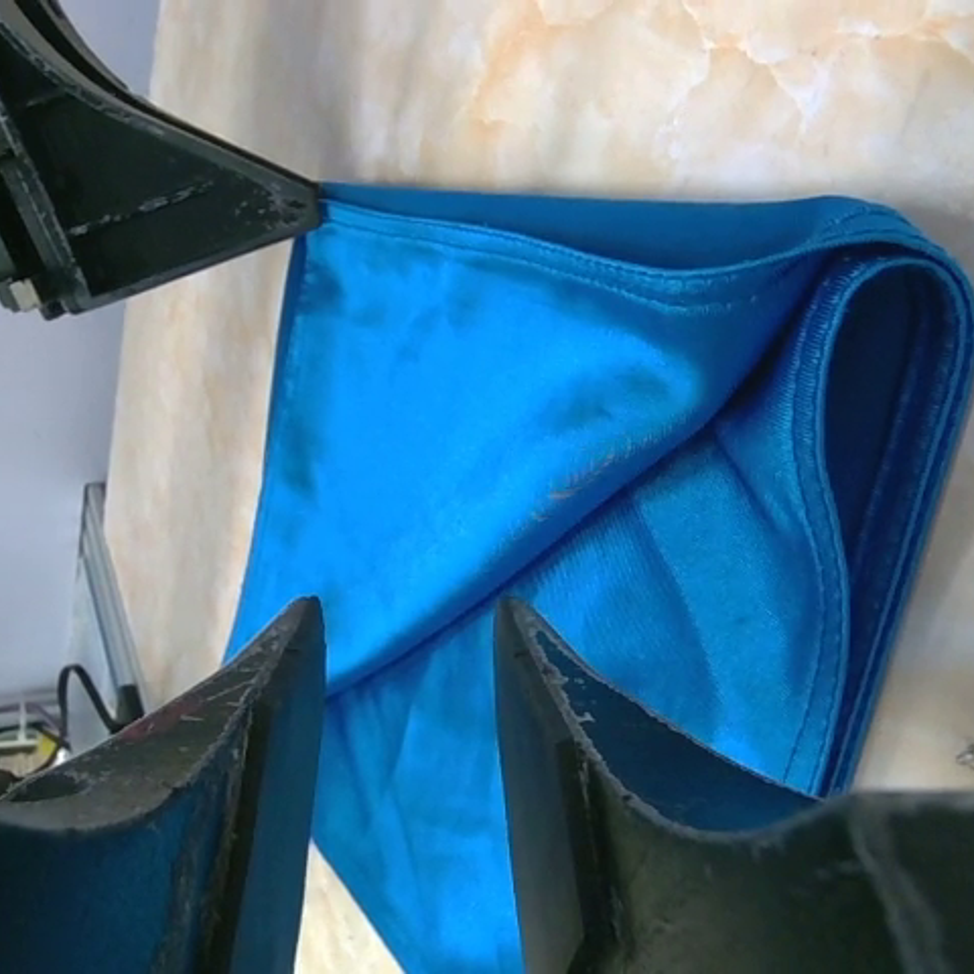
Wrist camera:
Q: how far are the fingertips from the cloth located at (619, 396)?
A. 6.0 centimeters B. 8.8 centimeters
A
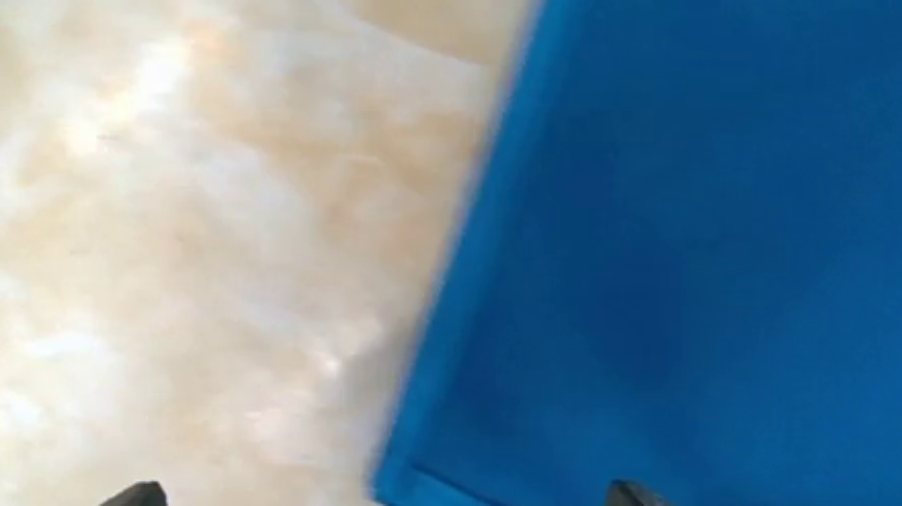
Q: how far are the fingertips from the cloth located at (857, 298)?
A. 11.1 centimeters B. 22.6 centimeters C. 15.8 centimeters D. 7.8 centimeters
A
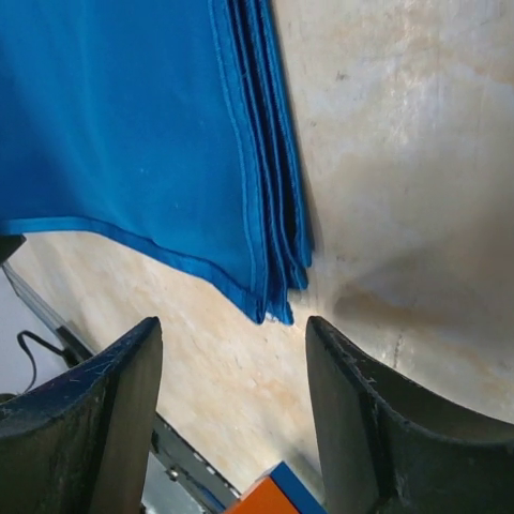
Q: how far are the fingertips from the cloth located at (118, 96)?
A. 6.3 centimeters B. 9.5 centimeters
B
